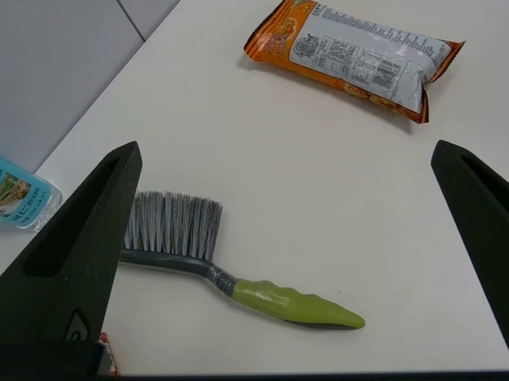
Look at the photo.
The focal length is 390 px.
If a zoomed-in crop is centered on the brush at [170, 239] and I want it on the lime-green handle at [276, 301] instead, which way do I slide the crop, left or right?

right

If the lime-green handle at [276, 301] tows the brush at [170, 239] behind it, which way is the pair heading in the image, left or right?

right

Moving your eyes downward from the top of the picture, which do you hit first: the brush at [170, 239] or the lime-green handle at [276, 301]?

the brush

